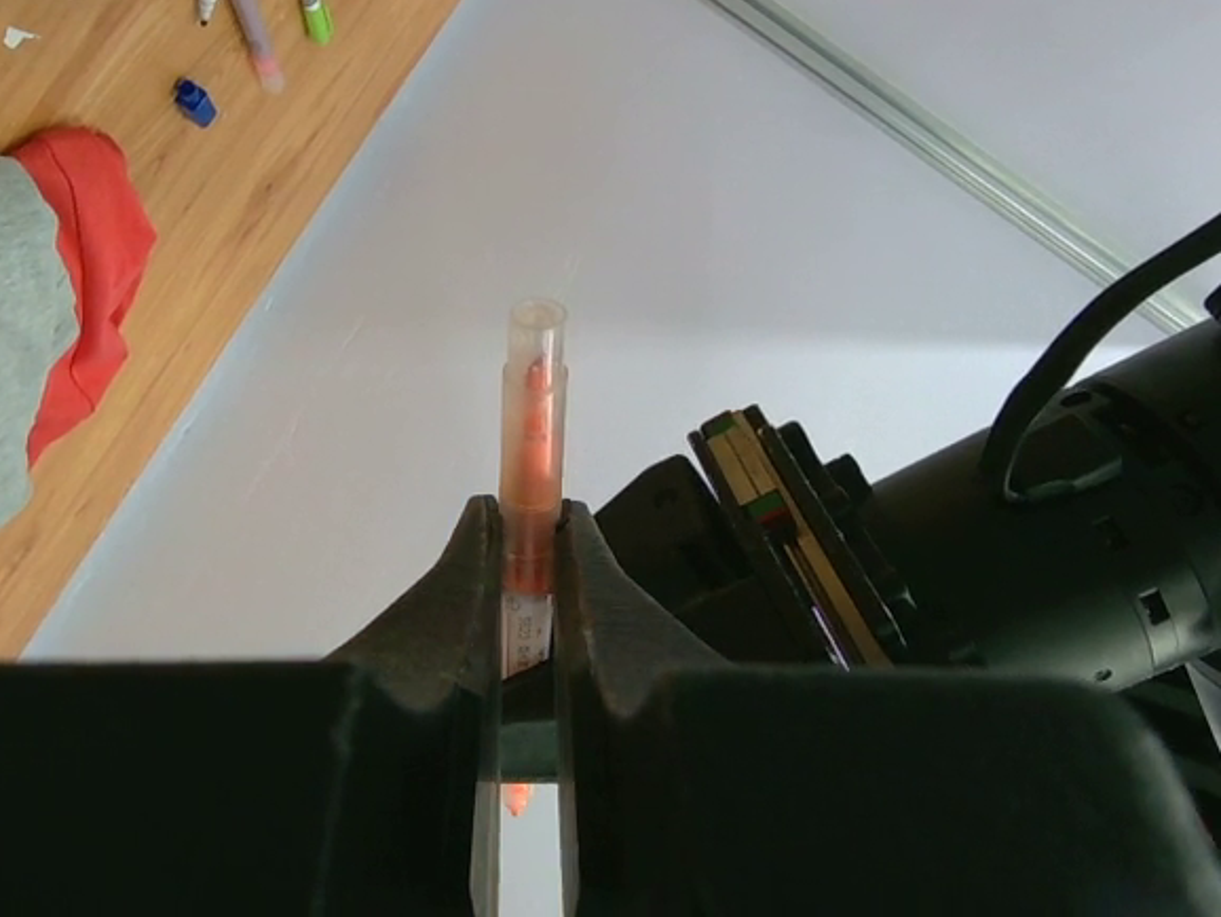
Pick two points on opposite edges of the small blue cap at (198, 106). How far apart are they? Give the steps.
Physical size ~ 2.9 cm
Edges: (174, 82), (215, 123)
Apparent size = sqrt((215 - 174)**2 + (123 - 82)**2) = 58 px
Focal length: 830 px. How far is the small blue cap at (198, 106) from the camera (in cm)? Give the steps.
Distance from the camera = focal length * physical size / apparent size = 830 * 2.9 / 58 = 41.5 cm
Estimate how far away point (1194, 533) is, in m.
0.145
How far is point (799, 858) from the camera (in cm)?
2.9
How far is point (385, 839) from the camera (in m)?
0.044
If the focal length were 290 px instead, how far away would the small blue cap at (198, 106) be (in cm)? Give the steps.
Distance from the camera = focal length * physical size / apparent size = 290 * 2.9 / 58 = 14.5 cm
